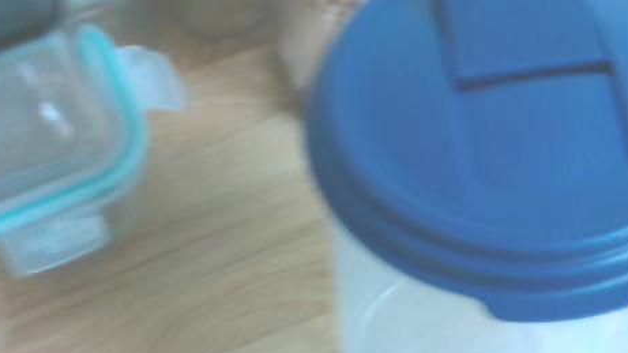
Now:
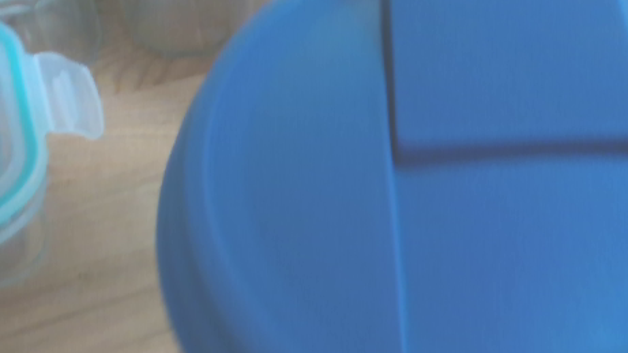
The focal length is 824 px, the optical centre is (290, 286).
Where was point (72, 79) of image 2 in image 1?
[154, 64]
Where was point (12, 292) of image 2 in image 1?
[118, 239]
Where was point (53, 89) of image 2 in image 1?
[138, 74]
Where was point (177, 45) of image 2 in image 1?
[221, 30]
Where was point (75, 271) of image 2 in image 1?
[164, 219]
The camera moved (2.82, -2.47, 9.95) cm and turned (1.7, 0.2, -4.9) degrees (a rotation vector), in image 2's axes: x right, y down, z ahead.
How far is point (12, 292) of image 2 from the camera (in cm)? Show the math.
In image 1: (118, 239)
Lens distortion: small
Corrected for the turn = (118, 239) rotated by (-1.7, -0.2, 4.9) degrees = (119, 249)
Shift in x = 119 − 12 = 107 px
Pixels from centre = 119 − 290 = -171 px
Depth = (focal length × move right − pixels from centre × move ahead) / shift = (824 × 2.82 − (-171) × 9.95) / 107 = (2323.68 − (-1701.45)) / 107 = 4025.13 / 107 = 37.6 cm
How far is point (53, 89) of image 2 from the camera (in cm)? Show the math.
In image 1: (138, 74)
Lens distortion: small
Corrected for the turn = (138, 74) rotated by (-1.7, -0.2, 4.9) degrees = (154, 88)
Shift in x = 154 − 53 = 101 px
Pixels from centre = 154 − 290 = -136 px
Depth = (focal length × move right − pixels from centre × move ahead) / shift = (824 × 2.82 − (-136) × 9.95) / 101 = (2323.68 − (-1353.2)) / 101 = 3676.88 / 101 = 36.4 cm
